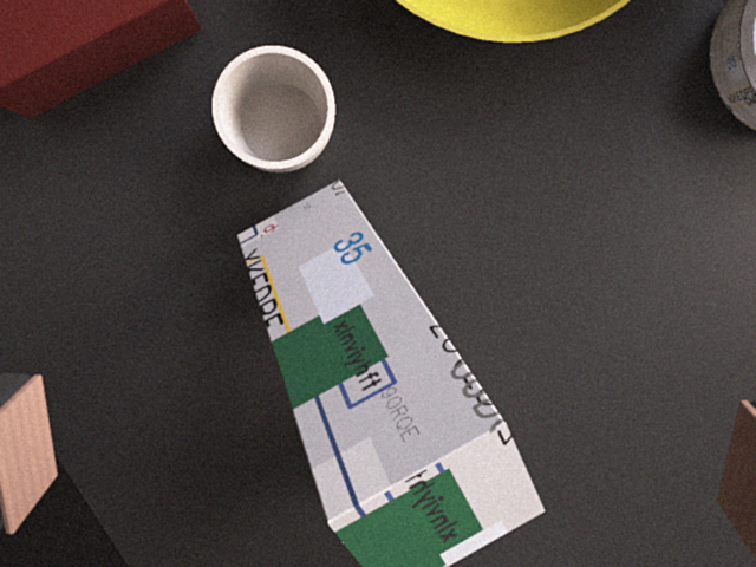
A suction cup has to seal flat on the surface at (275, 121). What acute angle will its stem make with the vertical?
0°
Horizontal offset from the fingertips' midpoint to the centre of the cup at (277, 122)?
9.8 centimetres
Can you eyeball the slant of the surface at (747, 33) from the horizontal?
45°
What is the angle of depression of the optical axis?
86°
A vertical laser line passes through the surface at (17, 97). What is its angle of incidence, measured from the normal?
90°
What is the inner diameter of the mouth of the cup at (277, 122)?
4.7 centimetres
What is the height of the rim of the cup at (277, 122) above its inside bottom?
4.0 centimetres
